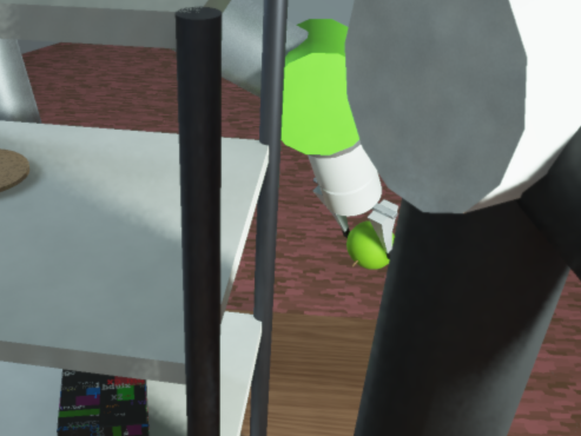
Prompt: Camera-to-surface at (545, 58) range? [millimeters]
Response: 241 millimetres.

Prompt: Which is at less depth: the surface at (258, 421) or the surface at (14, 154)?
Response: The surface at (14, 154).

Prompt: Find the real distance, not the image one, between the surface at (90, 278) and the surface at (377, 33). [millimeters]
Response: 290 millimetres.

